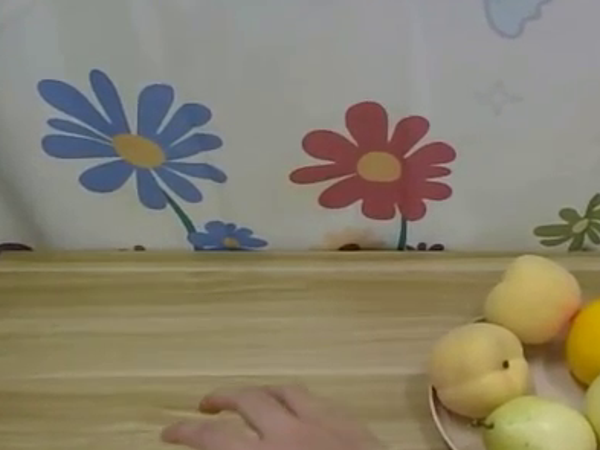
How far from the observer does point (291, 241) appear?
0.79m

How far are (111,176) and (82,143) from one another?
0.04 metres

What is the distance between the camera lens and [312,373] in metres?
0.66

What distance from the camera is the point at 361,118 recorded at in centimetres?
65.1

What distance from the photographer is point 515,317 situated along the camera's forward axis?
59.4 centimetres

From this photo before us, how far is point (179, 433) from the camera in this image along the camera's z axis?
1.407 feet

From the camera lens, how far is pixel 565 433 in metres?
0.51

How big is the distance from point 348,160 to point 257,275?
166mm

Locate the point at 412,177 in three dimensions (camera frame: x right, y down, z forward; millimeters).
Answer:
(103, -49, 695)

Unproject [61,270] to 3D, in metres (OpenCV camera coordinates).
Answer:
(-0.225, 0.050, 0.817)

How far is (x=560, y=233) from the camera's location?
28.08 inches

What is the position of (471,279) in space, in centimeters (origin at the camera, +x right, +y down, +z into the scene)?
(16.9, 6.0, 73.3)

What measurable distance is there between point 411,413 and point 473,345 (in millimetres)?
96

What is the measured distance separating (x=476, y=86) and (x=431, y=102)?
4.2 centimetres

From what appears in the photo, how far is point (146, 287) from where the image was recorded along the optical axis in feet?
2.53

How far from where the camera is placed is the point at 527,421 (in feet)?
1.68

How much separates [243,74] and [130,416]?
32.3 cm
